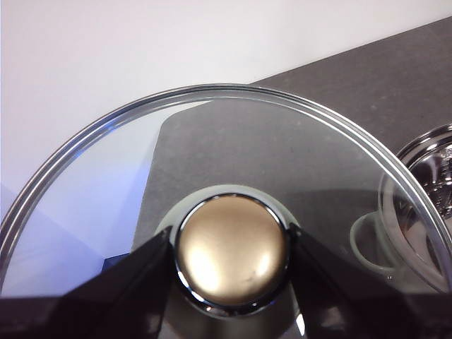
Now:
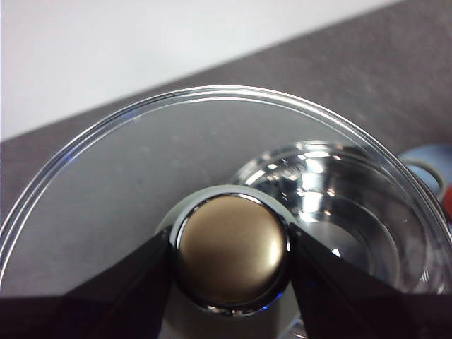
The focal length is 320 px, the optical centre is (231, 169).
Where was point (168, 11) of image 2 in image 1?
out of view
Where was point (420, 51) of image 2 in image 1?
out of view
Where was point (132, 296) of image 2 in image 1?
on the gripper
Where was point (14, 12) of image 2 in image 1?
out of view
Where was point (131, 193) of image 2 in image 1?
[281, 158]
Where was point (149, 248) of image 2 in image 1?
on the gripper
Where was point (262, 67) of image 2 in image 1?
[437, 38]
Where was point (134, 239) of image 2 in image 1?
[281, 199]
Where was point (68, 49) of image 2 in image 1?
[241, 24]
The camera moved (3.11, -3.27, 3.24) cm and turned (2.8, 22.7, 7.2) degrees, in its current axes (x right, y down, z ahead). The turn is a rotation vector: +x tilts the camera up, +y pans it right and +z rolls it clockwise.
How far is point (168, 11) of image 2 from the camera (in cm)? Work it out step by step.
In image 1: out of view, so can't triangulate
Estimated depth ≈ 69.6 cm
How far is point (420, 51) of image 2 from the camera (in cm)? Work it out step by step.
In image 1: out of view, so can't triangulate
Estimated depth ≈ 76.0 cm
